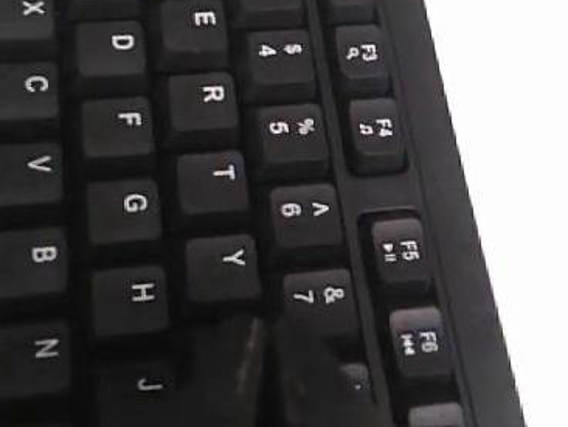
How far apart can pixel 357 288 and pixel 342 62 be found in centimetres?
5.2

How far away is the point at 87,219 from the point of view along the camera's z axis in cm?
15.5

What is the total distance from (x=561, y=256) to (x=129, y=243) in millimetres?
106

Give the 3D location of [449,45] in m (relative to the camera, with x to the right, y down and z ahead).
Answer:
(0.043, -0.044, 0.203)

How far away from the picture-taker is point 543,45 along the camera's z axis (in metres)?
0.210

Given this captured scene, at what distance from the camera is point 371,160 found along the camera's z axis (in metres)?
0.169

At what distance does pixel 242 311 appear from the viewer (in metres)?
0.154

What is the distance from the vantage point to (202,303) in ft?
0.500

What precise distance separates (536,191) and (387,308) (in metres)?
0.062

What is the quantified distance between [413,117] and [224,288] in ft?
0.196

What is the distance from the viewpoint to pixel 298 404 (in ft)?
0.287

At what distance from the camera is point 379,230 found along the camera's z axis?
0.162m

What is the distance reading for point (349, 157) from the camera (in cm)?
17.0

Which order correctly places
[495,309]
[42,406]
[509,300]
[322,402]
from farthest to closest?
[509,300] > [495,309] > [42,406] > [322,402]

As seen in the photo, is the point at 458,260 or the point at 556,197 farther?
the point at 556,197

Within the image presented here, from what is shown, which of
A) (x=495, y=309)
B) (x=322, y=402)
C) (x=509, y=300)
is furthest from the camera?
(x=509, y=300)

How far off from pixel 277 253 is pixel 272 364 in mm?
60

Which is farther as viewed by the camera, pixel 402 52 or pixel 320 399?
pixel 402 52

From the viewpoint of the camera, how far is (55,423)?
141 mm

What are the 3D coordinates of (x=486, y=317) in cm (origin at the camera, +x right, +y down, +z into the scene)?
(4.2, 2.2, 16.3)

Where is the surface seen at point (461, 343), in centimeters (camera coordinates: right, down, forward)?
(3.7, 2.7, 16.0)
